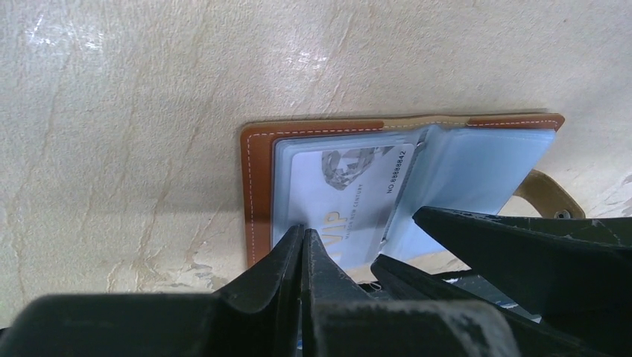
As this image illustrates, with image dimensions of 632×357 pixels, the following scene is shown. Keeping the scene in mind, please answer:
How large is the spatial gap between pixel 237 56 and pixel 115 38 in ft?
0.111

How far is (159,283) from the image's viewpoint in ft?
0.551

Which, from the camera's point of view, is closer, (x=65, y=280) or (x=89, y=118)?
(x=89, y=118)

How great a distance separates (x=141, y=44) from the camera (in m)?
0.093

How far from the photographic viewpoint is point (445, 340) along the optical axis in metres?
0.031

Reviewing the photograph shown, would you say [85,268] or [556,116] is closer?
[85,268]

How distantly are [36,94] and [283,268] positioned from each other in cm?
8.9

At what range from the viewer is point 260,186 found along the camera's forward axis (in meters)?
0.139

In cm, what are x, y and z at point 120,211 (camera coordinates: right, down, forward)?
(-8.2, 1.2, 13.0)

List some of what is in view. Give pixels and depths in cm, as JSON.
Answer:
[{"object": "white VIP card", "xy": [350, 190], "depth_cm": 14.9}]

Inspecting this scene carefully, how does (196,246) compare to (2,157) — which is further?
(196,246)

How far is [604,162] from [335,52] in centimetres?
21.7

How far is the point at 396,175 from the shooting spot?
0.153 metres

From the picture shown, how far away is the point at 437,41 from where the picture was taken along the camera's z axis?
119mm

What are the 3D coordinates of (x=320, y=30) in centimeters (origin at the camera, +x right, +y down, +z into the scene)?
(0.0, -5.0, 10.5)

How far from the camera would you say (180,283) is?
17.3 centimetres

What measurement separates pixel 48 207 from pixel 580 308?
215 mm

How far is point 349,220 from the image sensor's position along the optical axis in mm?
161
